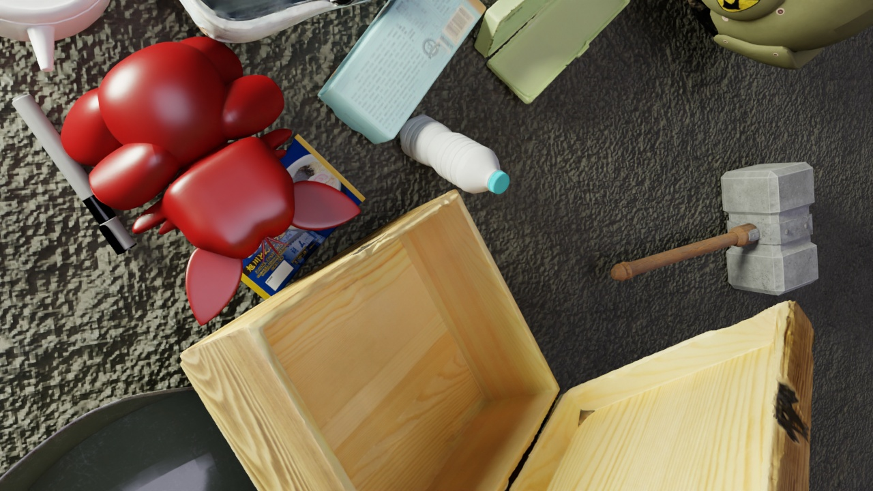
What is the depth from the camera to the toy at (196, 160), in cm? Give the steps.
Opposite edges: (81, 95), (228, 303)
True size across the view ≈ 20.1 cm
Apparent size = √((228 − 81)² + (303 − 95)²) = 255 px
Focal length ≈ 630 px
Depth = focal length × true size ÷ apparent size = 630 × 20.1 ÷ 255 = 49.7 cm
